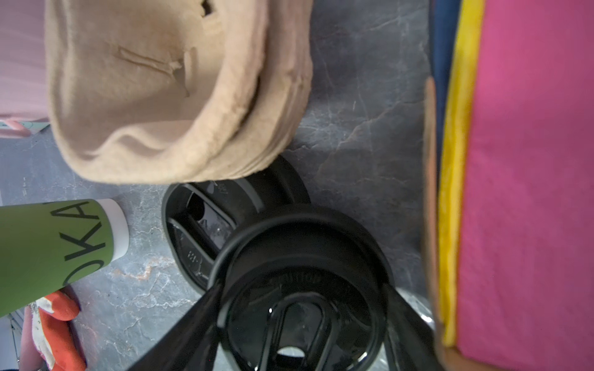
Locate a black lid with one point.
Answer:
(305, 235)

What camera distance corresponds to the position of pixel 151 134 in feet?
0.203

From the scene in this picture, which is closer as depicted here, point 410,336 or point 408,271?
point 410,336

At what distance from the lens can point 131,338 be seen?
237 millimetres

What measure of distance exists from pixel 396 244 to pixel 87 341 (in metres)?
0.440

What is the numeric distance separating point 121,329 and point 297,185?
0.296 m

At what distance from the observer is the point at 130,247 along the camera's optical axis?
8.44 inches

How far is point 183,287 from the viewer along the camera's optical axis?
0.597 feet

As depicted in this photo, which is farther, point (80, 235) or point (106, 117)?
point (80, 235)

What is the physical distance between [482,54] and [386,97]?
5.0 centimetres

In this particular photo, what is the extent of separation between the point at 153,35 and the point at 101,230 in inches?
7.14

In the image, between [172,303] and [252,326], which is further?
[172,303]

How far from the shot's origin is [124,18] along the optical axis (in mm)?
88

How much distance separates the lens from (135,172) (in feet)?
0.198

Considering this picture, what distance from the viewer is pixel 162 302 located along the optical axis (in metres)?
0.200

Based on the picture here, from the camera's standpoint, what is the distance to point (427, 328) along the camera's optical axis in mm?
73

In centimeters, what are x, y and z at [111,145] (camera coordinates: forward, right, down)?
(6.5, -5.8, -1.0)

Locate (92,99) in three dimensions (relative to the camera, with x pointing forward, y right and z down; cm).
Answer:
(8.6, -8.5, -3.1)
